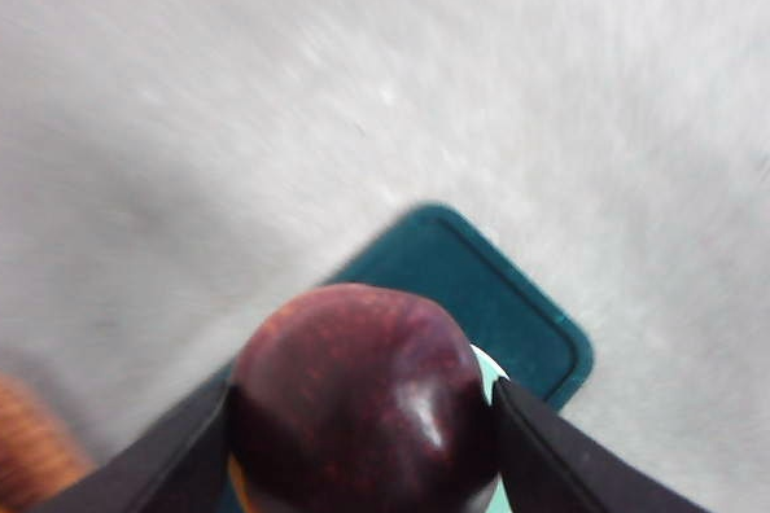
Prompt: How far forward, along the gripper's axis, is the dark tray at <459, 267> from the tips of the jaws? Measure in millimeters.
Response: 281 millimeters

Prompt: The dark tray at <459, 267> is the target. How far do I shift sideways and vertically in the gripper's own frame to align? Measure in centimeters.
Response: right by 6.6 centimeters, then down by 8.3 centimeters

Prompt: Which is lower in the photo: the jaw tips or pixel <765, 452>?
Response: pixel <765, 452>

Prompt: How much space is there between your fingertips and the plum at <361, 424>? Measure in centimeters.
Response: 2.1 centimeters

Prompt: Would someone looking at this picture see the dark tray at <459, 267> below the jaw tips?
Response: no

